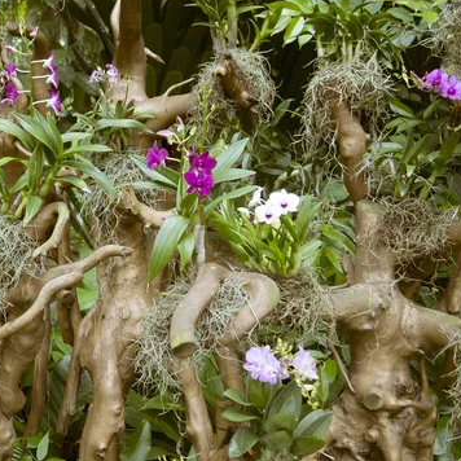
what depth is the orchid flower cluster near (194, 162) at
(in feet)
The camera depth at the orchid flower cluster near (194, 162) is 7.8 feet.
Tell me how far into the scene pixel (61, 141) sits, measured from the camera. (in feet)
The camera depth at pixel (61, 141) is 8.3 feet.
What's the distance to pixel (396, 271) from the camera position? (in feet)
The estimated depth of pixel (396, 271) from the camera is 8.8 feet.
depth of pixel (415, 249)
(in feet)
Along the camera's viewing axis, pixel (415, 249) is 8.6 feet out.
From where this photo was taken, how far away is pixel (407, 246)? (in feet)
The camera is separated from pixel (407, 246) by 8.6 feet.
